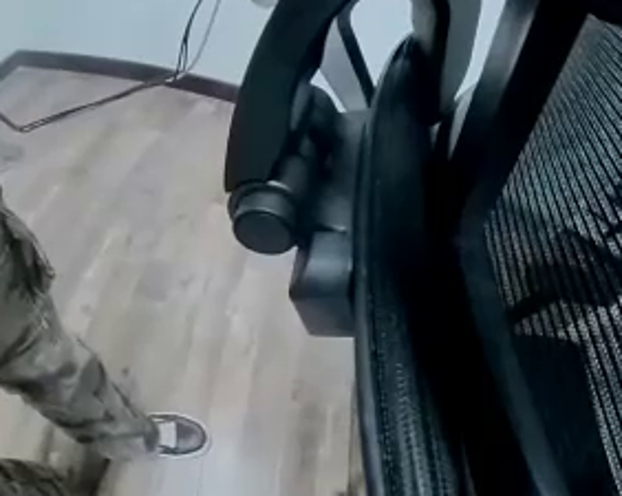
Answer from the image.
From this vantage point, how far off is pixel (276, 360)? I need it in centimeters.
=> It's 95.4 centimeters away.
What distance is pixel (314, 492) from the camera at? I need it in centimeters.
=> 72.8 centimeters.
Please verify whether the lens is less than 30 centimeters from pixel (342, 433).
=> No
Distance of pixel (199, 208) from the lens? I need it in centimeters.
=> The camera is 126.8 centimeters from pixel (199, 208).
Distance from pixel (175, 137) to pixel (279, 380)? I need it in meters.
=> Estimated: 1.132 meters.
